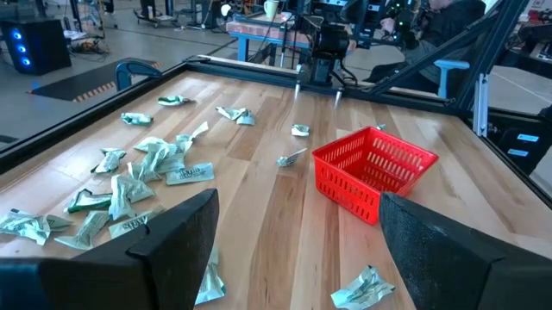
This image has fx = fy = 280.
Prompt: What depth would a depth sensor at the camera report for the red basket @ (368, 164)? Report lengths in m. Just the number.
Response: 0.452

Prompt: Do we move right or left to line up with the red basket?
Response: right

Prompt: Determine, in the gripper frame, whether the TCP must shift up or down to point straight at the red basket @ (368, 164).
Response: down

